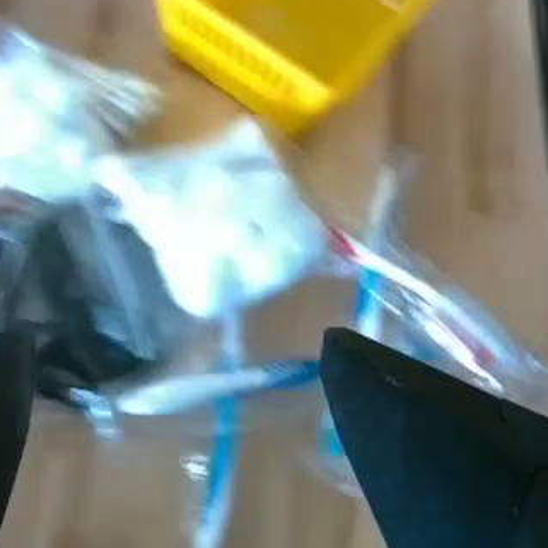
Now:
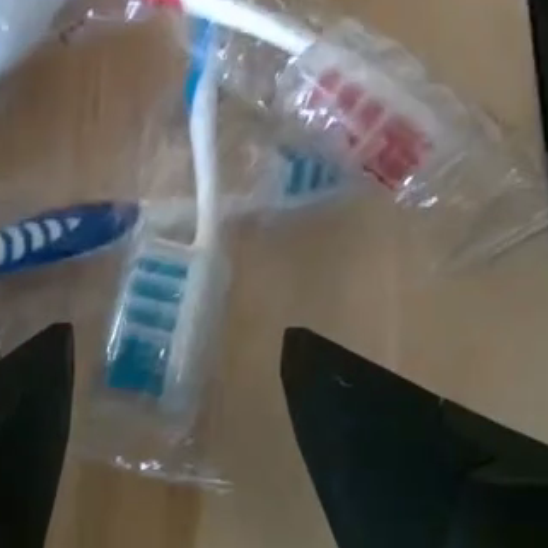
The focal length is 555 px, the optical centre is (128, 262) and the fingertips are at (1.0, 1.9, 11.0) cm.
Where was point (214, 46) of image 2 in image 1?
[381, 290]
